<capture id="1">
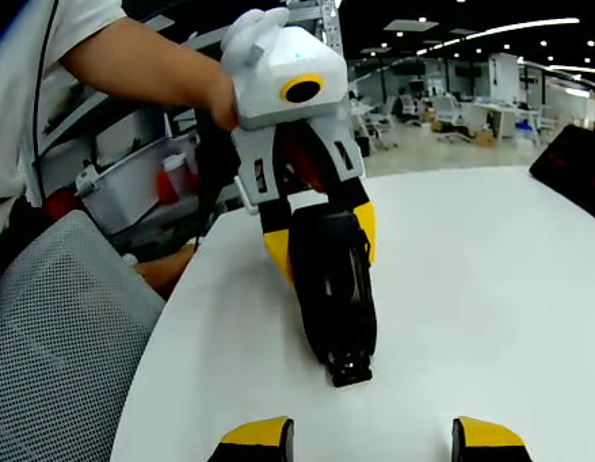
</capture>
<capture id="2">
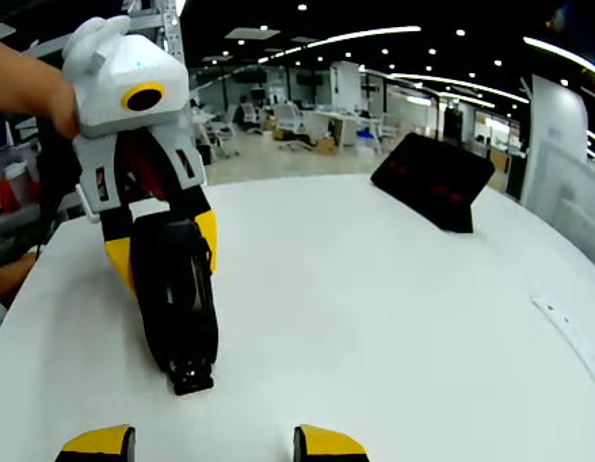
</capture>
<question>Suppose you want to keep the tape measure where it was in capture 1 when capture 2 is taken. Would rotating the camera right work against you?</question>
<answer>Yes</answer>
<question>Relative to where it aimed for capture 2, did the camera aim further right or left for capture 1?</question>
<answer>Left</answer>
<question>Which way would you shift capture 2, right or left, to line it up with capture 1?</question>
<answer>Right</answer>
